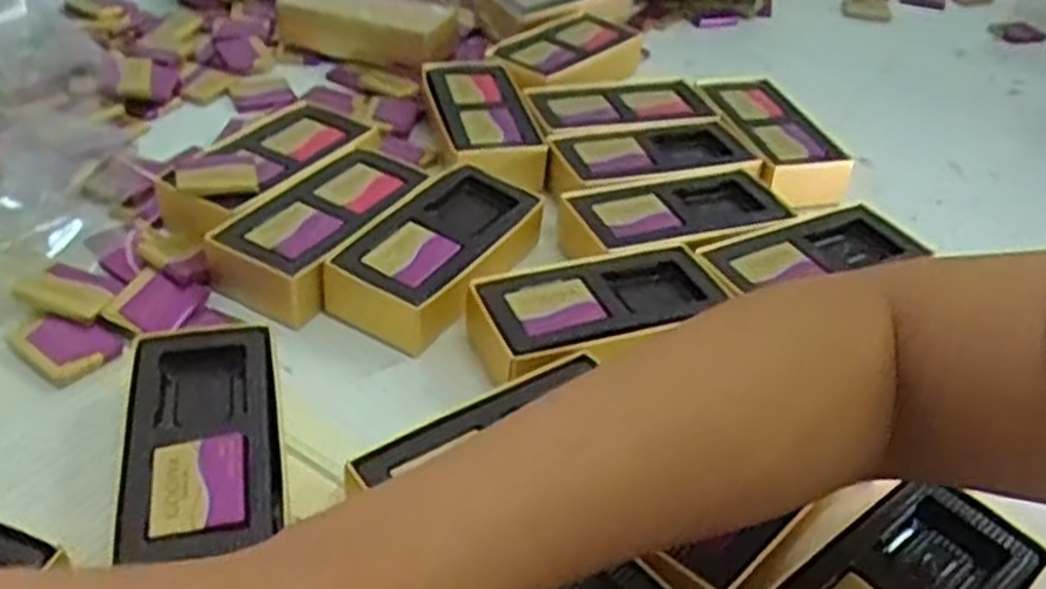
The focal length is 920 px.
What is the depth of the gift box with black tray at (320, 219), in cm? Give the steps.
Opposite edges: (364, 148), (239, 303)
Actual size ≈ 10.2 cm
Apparent size = √((364 - 239)² + (303 - 148)²) = 199 px
Distance = focal length × actual size / apparent size = 920 × 10.2 / 199 = 47.2 cm
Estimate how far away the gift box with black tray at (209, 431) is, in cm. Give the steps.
Opposite edges: (198, 330), (198, 558)
Actual size ≈ 8.7 cm
Apparent size = 558 - 330 = 228 px
Distance = focal length × actual size / apparent size = 920 × 8.7 / 228 = 35.1 cm
